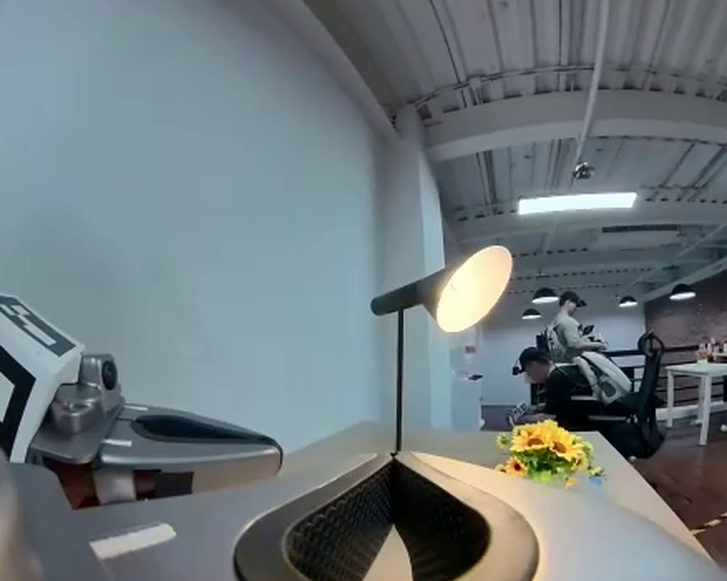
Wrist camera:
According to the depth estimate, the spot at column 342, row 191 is 119.2 cm from the camera.
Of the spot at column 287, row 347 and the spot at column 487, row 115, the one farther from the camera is the spot at column 487, row 115.
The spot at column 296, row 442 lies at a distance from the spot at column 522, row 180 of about 316.1 cm.
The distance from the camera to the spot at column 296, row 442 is 71.4 cm.
